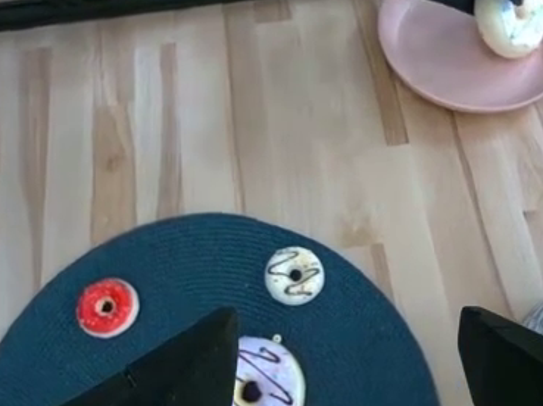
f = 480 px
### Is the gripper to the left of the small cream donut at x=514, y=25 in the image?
yes

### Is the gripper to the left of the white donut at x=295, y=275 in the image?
no

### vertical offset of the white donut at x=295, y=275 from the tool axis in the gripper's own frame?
For the arm to point straight at the white donut at x=295, y=275, its up/down shift in the gripper's own frame is 10.4 cm down.

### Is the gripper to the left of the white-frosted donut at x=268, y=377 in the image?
no

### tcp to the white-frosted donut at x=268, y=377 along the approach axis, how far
The white-frosted donut at x=268, y=377: 21.1 cm.

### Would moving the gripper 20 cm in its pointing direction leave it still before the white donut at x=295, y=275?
yes

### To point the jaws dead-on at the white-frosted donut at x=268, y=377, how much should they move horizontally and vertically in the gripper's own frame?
You'd move 4.5 cm to the left and 16.1 cm down.

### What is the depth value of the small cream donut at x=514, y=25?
Close to 44.4 cm.

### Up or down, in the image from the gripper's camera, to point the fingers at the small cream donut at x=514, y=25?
Up, in the image.

